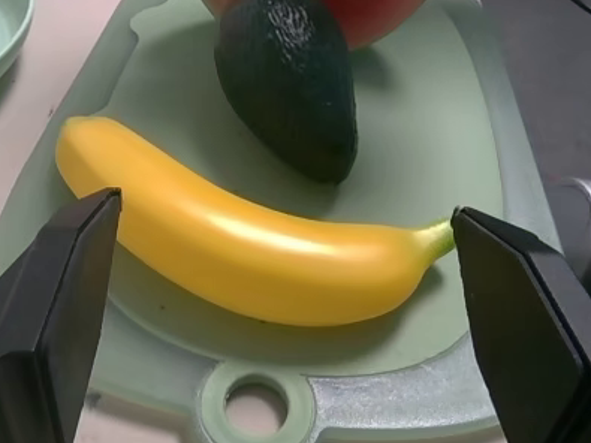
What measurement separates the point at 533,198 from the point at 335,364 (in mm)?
123

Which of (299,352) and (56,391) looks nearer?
(56,391)

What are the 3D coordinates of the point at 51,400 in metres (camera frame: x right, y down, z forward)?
(-0.035, 0.026, 0.082)

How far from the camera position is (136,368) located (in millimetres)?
189

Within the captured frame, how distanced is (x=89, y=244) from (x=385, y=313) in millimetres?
124

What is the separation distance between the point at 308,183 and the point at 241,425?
108mm

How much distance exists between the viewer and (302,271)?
189 millimetres

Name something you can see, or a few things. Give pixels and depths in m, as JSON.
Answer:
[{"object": "banana", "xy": [255, 252], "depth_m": 0.190}]

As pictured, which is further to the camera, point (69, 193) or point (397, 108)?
point (397, 108)

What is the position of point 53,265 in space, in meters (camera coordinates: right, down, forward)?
(-0.038, 0.007, 0.090)

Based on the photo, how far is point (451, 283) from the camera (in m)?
0.225

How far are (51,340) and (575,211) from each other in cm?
47.2

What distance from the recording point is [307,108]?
230 millimetres

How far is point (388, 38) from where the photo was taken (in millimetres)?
338

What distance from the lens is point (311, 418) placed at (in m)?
0.183

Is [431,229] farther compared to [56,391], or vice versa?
[431,229]

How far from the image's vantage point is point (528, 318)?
0.098 m

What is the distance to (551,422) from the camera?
0.297 feet
